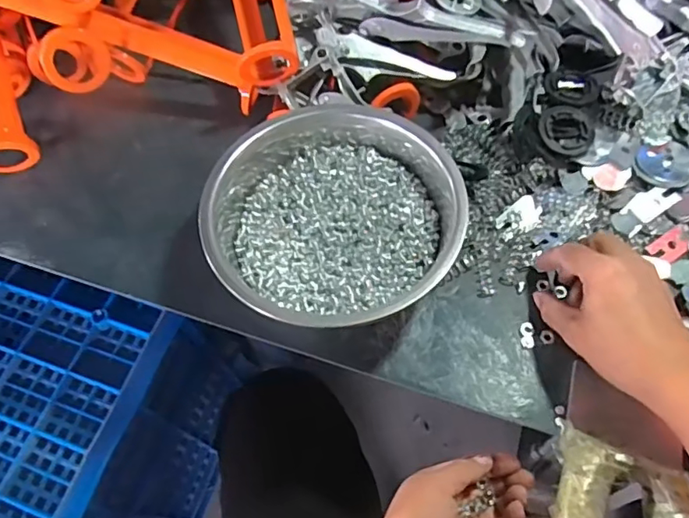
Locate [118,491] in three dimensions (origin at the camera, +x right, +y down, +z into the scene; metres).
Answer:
(-0.258, 0.266, 0.624)

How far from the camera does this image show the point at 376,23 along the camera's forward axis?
481 mm

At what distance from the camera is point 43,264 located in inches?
17.98

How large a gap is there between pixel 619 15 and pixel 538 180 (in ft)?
0.494

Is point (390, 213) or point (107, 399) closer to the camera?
point (390, 213)

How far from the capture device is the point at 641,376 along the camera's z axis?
326 mm

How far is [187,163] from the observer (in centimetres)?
50.6

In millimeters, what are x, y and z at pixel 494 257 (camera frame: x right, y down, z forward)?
(121, -2, 441)

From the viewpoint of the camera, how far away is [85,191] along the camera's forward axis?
1.632 ft

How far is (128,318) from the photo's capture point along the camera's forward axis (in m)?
0.641

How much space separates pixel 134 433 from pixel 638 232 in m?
0.550

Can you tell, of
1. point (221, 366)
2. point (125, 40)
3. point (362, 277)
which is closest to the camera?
point (362, 277)

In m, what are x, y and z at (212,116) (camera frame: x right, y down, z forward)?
(-0.129, -0.139, 0.531)

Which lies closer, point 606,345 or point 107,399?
point 606,345

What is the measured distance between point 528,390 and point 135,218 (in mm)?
352

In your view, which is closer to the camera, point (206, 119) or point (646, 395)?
point (646, 395)

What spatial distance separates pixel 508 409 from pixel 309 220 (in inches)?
8.05

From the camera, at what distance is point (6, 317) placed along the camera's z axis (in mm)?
653

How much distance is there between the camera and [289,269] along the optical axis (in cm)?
41.4

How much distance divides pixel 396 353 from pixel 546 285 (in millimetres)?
131

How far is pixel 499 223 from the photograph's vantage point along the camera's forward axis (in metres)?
0.454

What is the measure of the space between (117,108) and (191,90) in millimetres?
75

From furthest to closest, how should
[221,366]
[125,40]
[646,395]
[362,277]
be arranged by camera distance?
[221,366] → [125,40] → [362,277] → [646,395]
